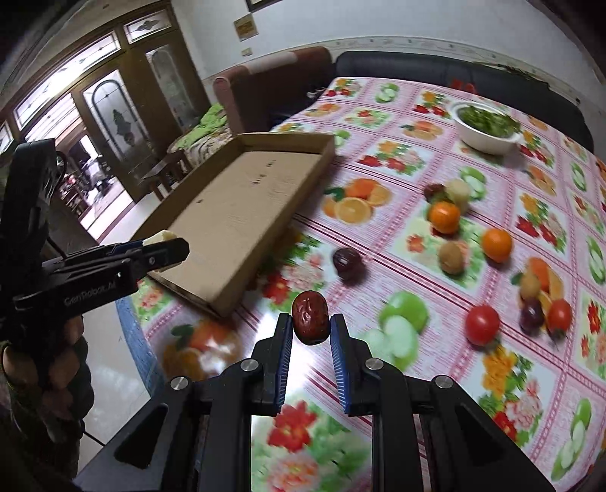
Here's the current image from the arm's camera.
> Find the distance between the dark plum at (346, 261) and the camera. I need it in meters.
0.201 meters
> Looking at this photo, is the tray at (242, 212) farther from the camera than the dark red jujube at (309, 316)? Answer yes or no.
yes
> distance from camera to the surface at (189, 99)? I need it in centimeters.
234.9 centimeters
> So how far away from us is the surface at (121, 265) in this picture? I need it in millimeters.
97 millimeters
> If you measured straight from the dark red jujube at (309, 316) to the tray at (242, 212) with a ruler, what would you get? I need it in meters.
0.218 meters
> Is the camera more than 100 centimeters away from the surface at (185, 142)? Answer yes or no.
yes
